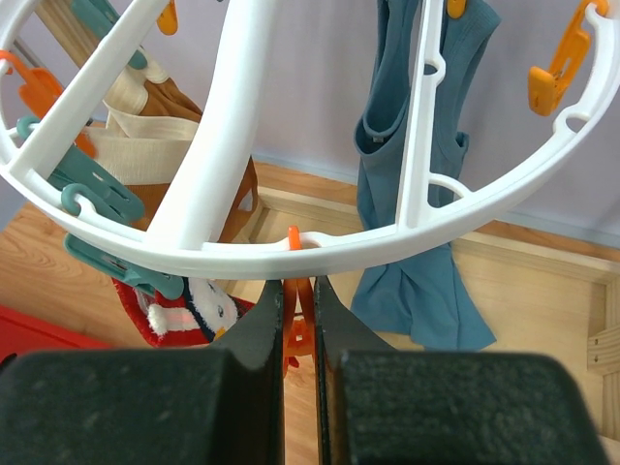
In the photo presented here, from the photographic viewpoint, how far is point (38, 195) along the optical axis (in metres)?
0.139

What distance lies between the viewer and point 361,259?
0.383 ft

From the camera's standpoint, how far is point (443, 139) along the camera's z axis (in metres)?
0.384

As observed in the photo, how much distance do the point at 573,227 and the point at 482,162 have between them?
0.633 ft

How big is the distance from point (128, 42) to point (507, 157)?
1.668 ft

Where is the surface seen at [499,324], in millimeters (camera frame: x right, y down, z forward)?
(272, 131, 524)

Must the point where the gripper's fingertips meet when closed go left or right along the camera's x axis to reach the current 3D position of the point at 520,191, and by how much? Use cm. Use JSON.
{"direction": "right", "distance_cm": 6.9}

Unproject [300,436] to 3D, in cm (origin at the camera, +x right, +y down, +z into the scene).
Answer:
(-0.7, 27.7, 50.1)

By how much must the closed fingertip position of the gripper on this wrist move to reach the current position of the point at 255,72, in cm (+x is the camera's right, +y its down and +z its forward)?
(-2.0, -8.5, 0.4)

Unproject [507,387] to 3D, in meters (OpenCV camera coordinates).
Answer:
(0.018, 0.014, 0.032)

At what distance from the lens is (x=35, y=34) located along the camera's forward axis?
0.700 metres

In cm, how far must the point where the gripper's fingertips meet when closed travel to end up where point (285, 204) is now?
51.5

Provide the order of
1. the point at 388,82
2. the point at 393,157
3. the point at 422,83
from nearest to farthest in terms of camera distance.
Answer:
1. the point at 422,83
2. the point at 388,82
3. the point at 393,157

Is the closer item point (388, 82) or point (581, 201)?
point (388, 82)

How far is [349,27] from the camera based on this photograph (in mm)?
449

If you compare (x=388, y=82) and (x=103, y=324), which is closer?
(x=388, y=82)

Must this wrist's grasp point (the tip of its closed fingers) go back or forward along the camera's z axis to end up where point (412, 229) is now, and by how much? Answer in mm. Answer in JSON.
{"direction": "back", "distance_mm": 36}

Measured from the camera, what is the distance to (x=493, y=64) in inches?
16.64

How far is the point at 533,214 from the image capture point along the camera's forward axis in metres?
0.607

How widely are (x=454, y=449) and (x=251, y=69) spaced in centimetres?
15.2

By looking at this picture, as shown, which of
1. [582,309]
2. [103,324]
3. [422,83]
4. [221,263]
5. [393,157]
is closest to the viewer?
[221,263]

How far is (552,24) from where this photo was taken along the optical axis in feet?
1.212

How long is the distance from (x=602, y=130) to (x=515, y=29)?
172mm

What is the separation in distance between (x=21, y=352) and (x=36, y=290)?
115mm

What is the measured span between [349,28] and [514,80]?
204mm

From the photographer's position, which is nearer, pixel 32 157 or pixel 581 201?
pixel 32 157

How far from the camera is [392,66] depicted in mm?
356
